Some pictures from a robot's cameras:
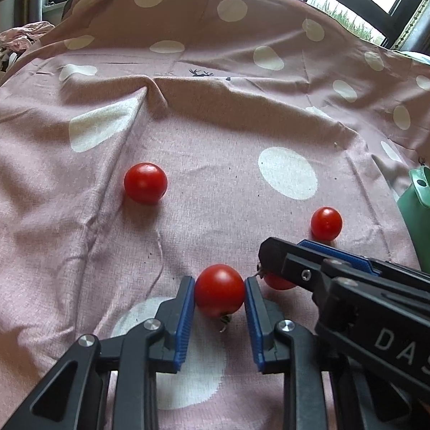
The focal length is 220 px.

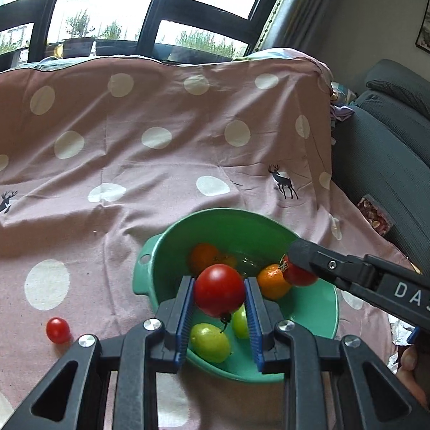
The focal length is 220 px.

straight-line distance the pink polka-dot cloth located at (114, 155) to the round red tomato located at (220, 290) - 39.3 centimetres.
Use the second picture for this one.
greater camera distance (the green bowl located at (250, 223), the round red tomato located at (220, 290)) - The green bowl.
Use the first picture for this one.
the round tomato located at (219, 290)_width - 2.7 centimetres.
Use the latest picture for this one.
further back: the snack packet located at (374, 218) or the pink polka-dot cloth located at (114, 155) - The snack packet.
